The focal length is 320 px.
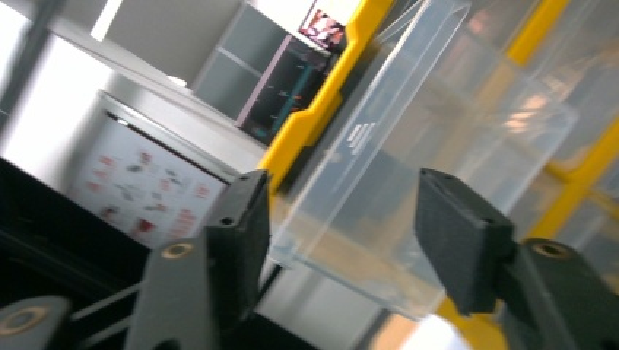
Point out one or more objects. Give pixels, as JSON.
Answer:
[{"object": "clear drawer", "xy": [408, 175]}]

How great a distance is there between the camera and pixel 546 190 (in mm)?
229

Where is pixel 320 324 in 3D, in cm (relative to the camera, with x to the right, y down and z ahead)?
(5.7, 74.8, 156.8)

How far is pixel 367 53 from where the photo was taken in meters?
0.20

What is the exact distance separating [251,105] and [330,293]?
3.592 ft

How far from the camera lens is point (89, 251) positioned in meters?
1.24

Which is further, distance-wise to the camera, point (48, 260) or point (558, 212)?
point (48, 260)

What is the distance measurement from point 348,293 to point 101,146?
1.33 metres

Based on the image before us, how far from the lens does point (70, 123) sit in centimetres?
138.1

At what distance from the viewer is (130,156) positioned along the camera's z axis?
1.42 metres

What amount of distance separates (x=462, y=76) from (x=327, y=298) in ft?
5.11

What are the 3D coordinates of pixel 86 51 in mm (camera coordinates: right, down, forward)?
(-982, -543, 1384)

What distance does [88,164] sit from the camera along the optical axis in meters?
1.42

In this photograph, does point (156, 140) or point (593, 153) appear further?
point (156, 140)

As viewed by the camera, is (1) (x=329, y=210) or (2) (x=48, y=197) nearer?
(1) (x=329, y=210)

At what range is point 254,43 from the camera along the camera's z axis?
1.89 meters

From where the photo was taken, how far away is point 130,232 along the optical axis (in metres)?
1.48

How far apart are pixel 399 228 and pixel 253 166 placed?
1.33 m
